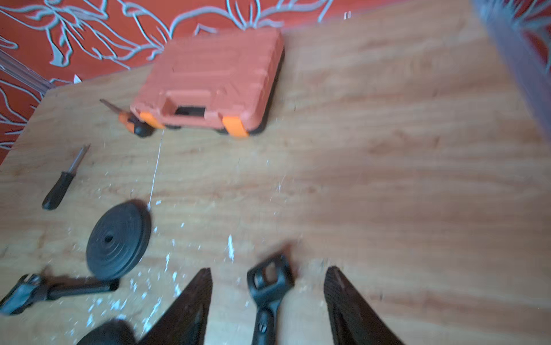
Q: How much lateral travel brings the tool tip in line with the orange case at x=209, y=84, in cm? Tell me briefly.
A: Probably 10.5 cm to the left.
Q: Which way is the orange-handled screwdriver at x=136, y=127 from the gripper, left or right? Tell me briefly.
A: left
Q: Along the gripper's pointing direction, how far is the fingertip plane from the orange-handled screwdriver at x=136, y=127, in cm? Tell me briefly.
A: 30.8 cm more.
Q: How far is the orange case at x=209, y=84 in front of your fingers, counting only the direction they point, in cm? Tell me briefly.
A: Something like 28.9 cm.
